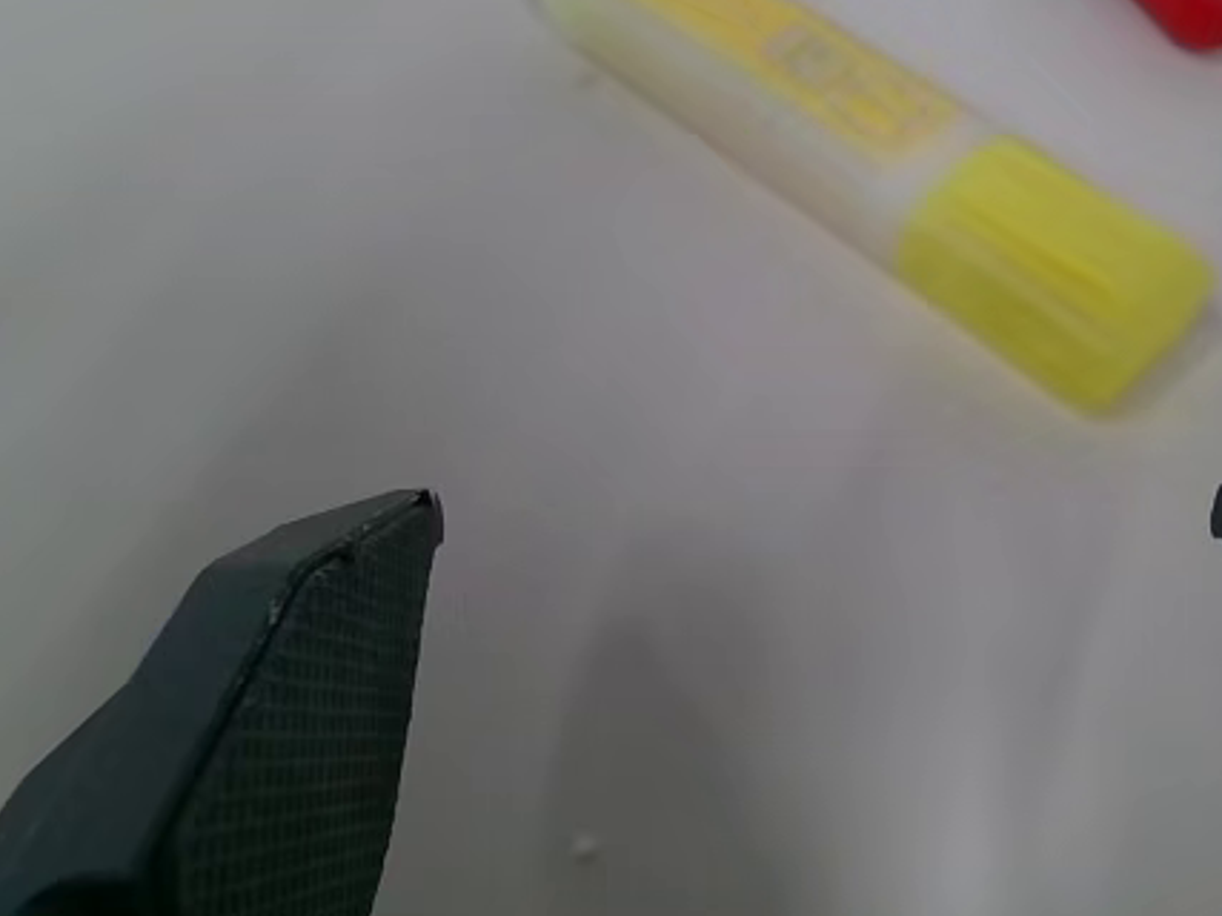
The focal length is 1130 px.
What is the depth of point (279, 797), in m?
0.067
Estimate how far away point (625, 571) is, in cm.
12.8
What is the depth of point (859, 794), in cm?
11.6
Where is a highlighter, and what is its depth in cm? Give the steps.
Position in the image: (877, 161)
Edges: (828, 227), (926, 75)
Apparent span = √((926 - 828)² + (227 - 75)²) = 181 px
Real span ≈ 2.7 cm
Depth = focal length × real span / apparent span = 1130 × 2.7 / 181 = 16.9 cm
